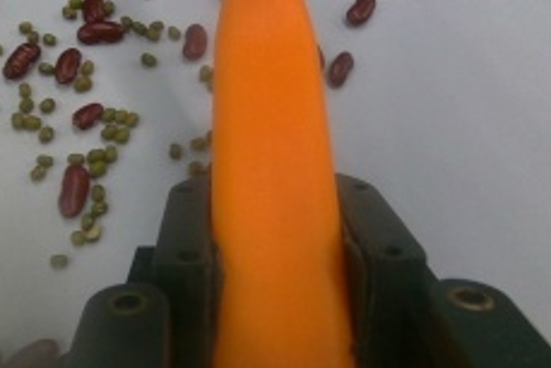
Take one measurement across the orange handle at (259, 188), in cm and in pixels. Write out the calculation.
Physical size ≈ 2.1 cm
Endpoints: (213, 190), (336, 185)
Apparent size = sqrt((336 - 213)^2 + (190 - 185)^2) = 123 px
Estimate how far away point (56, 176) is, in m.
0.161
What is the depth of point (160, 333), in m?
0.064
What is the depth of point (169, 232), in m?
0.085
